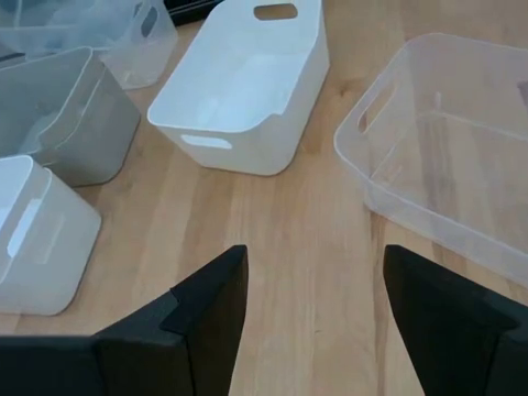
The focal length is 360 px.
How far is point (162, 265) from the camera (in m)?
0.362
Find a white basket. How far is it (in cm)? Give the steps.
Pixel: (230, 109)
Endpoints: (187, 53), (313, 104)
Apparent span = sqrt((313 - 187)**2 + (104 - 53)**2) = 136 px
Physical span ~ 15.3 cm
Depth = focal length * physical span / apparent span = 360 * 15.3 / 136 = 40.5 cm
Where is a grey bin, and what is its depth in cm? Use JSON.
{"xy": [68, 100], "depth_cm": 37.5}
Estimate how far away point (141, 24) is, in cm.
50.1
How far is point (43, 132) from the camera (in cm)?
36.3
